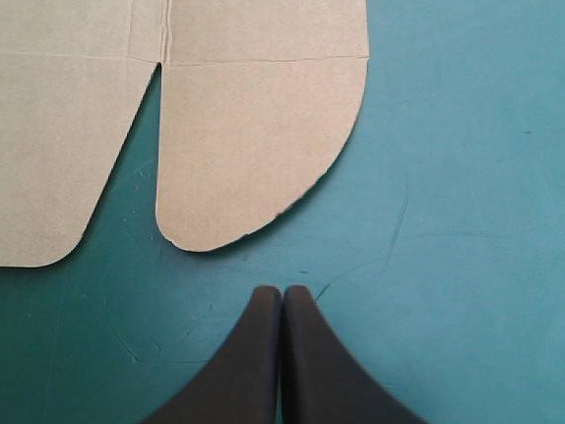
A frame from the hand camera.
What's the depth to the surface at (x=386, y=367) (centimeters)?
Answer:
19 centimeters
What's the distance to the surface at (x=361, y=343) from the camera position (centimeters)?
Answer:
20 centimeters
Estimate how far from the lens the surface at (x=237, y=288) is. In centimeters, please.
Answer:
20 centimeters
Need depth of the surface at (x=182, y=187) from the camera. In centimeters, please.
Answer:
21 centimeters
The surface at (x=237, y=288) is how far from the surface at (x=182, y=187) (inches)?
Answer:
2 inches
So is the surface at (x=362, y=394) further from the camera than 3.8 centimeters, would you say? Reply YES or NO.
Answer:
YES
